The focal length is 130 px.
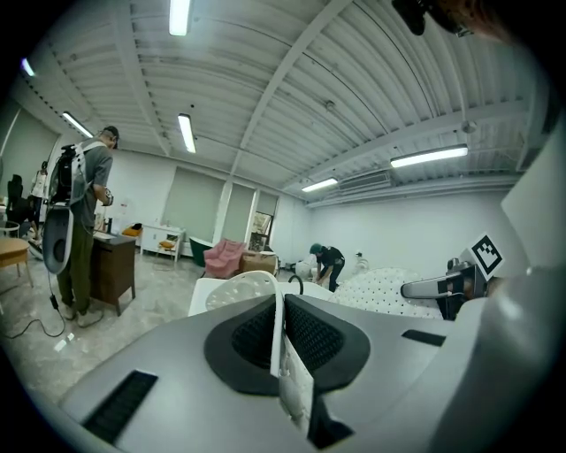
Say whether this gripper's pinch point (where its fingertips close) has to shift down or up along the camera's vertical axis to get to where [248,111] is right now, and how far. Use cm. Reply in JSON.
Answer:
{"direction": "up", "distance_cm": 186.7}

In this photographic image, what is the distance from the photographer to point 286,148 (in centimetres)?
248.9

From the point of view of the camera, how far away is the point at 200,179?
3.56 meters

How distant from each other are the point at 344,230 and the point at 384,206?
133.0 cm

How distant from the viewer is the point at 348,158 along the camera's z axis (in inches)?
83.57

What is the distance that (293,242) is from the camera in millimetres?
4880

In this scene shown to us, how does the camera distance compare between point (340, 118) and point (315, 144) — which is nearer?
point (340, 118)

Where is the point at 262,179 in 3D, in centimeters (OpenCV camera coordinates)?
(-66.7, -157.2, 411.8)

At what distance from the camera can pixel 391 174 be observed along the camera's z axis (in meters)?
2.38

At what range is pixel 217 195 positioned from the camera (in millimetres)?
3850

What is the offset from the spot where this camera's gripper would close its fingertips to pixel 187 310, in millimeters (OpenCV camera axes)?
(-1204, 985, 1184)

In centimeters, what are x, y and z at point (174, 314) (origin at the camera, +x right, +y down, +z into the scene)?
(-126.2, 101.1, 113.5)

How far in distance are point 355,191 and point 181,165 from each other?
196.50 inches

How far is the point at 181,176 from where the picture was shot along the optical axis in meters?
3.29

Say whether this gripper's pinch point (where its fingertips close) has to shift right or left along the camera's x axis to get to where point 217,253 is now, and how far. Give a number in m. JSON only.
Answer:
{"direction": "left", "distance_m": 1.374}

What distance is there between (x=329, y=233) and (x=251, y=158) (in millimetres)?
3272

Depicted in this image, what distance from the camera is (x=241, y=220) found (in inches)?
167.38

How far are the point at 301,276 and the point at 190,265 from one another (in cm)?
318.6

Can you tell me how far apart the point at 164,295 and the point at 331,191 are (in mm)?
4664

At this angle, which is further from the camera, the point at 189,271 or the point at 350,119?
the point at 189,271

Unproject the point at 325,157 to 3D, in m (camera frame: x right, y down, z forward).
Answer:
(0.880, -1.489, 2.539)

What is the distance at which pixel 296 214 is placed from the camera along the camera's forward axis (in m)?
4.96

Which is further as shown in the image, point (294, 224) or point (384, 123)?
point (294, 224)

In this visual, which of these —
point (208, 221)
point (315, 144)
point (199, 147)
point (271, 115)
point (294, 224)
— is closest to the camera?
point (271, 115)

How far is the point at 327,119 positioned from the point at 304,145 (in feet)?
2.47

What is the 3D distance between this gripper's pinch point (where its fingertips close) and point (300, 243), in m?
4.96

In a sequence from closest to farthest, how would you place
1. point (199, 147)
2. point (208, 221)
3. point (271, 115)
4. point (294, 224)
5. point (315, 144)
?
1. point (271, 115)
2. point (315, 144)
3. point (199, 147)
4. point (208, 221)
5. point (294, 224)
